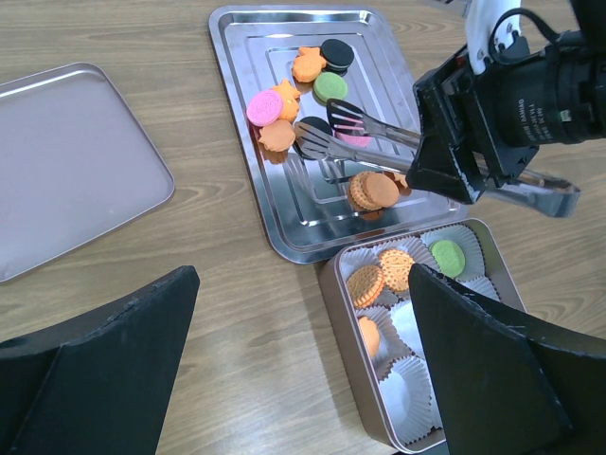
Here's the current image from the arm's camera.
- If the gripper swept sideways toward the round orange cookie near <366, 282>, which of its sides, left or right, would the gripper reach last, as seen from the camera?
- Right
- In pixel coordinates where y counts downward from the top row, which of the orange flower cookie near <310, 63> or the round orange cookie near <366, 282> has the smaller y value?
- The orange flower cookie
